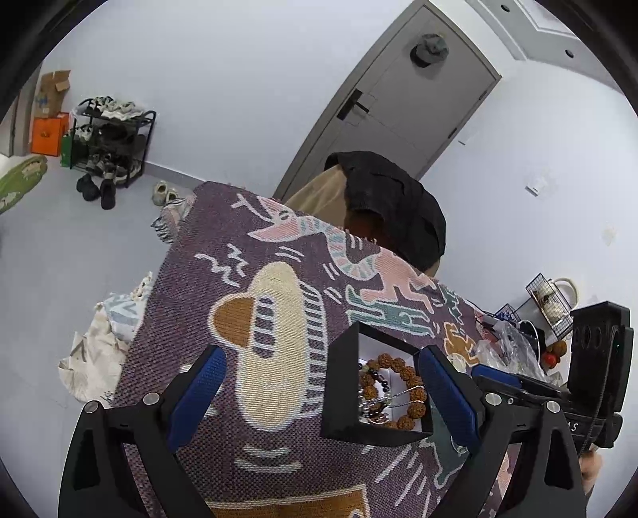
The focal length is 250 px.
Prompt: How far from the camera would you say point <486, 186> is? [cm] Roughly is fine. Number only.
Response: 113

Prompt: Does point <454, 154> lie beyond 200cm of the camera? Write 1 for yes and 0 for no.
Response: 0

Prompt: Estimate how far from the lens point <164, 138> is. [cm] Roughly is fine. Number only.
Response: 120

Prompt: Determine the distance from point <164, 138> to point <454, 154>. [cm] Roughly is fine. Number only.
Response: 201

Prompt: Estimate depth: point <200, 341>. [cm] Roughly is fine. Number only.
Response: 20

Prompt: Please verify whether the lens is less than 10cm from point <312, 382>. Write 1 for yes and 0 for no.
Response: 0

